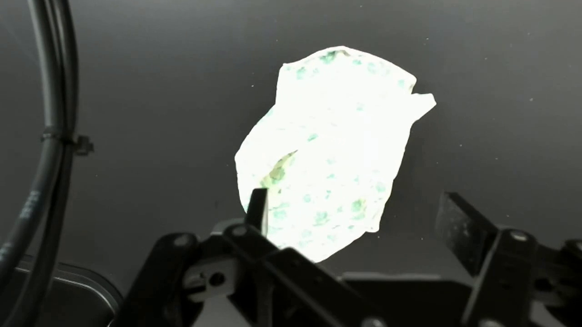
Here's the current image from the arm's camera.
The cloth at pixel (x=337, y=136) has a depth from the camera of 319 mm.
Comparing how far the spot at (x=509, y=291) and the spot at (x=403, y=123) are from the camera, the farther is the spot at (x=403, y=123).
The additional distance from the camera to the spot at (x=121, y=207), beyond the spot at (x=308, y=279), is 347 mm.
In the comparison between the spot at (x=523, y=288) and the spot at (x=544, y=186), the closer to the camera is the spot at (x=523, y=288).
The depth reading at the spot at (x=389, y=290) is 91 mm.
